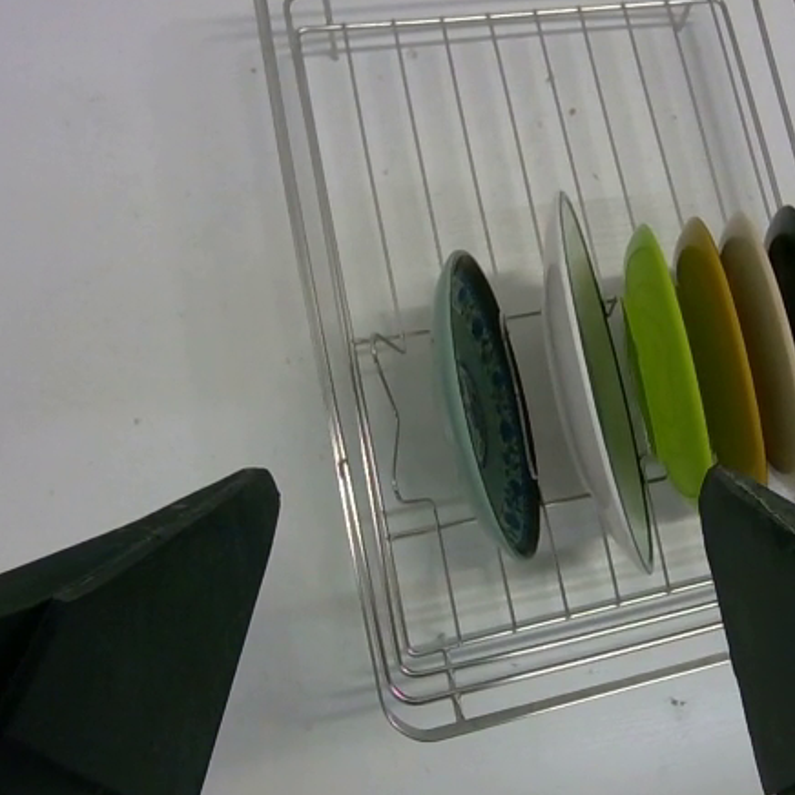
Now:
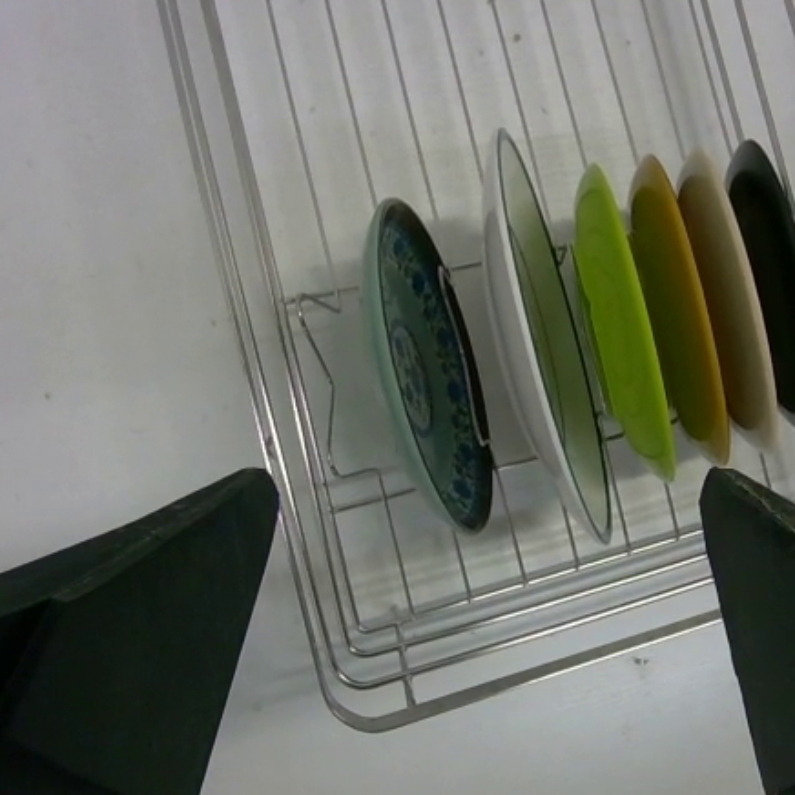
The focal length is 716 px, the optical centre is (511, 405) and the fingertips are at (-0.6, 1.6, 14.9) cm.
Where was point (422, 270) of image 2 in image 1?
[481, 317]
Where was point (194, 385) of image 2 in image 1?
[272, 415]
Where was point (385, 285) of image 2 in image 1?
[451, 327]
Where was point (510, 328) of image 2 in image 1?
[568, 365]
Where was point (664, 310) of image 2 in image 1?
[708, 359]
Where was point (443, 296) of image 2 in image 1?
[502, 340]
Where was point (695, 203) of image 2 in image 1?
[737, 262]
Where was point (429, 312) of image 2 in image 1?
[485, 356]
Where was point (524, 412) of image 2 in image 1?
[577, 444]
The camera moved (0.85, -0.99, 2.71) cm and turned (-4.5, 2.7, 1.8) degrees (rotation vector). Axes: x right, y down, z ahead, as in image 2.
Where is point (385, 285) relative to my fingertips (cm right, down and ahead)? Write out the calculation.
Match in image 1: (451, 327)
Lens distortion: small
Corrected for the turn = (451, 327) rotated by (4.5, -2.7, -1.8) degrees = (413, 271)
Disparity in x = 413 - 385 = 28 px
Pixels from centre = 413 - 511 = -98 px
Depth = (focal length · move right - pixels from centre · move ahead) / disparity = (716 · 0.85 - (-98) · 2.71) / 28 = (608.6 - (-265.58)) / 28 = 874.18 / 28 = 31.2 cm
Right of the camera = (x - centre x) · depth / focal length = (385 - 511) · 31.2 / 716 = -5.5 cm
Down from the camera = (y - centre y) · depth / focal length = (285 - 405) · 31.2 / 716 = -5.2 cm
From the fingertips = (right, down, depth) - fingertips = (-5.5, -5.2, 31.2) - (-0.6, 1.6, 14.9) = (-4.9, -6.8, 16.3) cm
Is that point where the fingertips would close? no
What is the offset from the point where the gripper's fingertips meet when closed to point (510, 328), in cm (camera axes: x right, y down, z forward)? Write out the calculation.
Match in image 1: (568, 365)
Lens distortion: small
Corrected for the turn = (568, 365) rotated by (4.5, -2.7, -1.8) degrees = (532, 307)
Disparity in x = 532 - 510 = 22 px
Pixels from centre = 532 - 511 = 21 px
Depth = (focal length · move right - pixels from centre · move ahead) / disparity = (716 · 0.85 - 21 · 2.71) / 22 = (608.6 - 56.91) / 22 = 551.69 / 22 = 25.1 cm
Right of the camera = (x - centre x) · depth / focal length = (510 - 511) · 25.1 / 716 = 0.0 cm
Down from the camera = (y - centre y) · depth / focal length = (328 - 405) · 25.1 / 716 = -2.7 cm
From the fingertips = (right, down, depth) - fingertips = (0.0, -2.7, 25.1) - (-0.6, 1.6, 14.9) = (0.6, -4.3, 10.2) cm
Is that point where the fingertips would close? no
